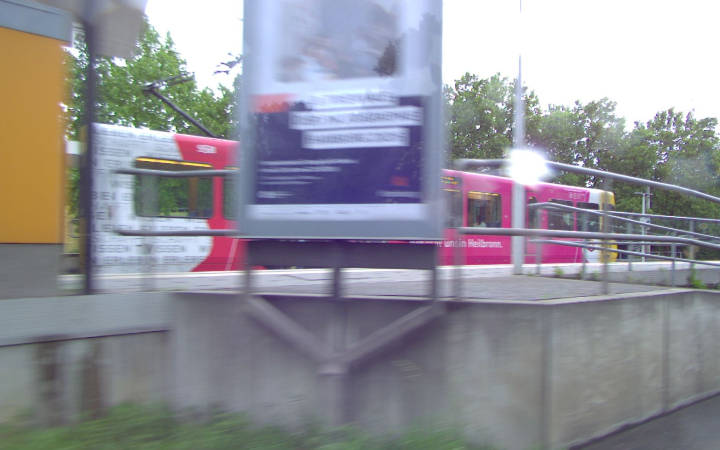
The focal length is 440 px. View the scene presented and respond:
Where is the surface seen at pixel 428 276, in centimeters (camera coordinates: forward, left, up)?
(269, -42, -30)

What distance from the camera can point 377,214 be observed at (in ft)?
9.07

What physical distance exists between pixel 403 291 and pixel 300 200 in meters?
0.89

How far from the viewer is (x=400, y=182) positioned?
276cm

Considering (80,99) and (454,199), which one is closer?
(454,199)

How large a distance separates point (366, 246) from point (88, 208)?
1992mm

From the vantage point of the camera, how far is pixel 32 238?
9.67 feet

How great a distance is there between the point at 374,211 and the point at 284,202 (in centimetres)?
59

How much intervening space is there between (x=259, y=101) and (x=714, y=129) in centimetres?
5547

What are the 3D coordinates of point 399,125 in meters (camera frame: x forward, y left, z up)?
(2.77, -0.24, 0.59)

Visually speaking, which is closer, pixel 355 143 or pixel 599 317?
pixel 355 143

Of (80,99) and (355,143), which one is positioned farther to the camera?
(80,99)

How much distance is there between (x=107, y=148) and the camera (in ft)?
10.4

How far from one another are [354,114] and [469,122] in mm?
713

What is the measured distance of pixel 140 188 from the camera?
133 inches

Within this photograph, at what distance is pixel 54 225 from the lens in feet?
9.83

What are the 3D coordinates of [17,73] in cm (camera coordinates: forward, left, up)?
(292, 225, 96)

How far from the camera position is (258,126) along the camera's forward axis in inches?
115

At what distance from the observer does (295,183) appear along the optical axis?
9.44 feet

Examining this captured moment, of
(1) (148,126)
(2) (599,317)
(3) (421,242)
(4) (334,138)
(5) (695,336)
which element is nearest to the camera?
(3) (421,242)

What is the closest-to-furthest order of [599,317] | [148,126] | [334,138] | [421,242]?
[421,242], [334,138], [599,317], [148,126]

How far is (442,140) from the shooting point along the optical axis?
8.85ft

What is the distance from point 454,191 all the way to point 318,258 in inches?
37.7
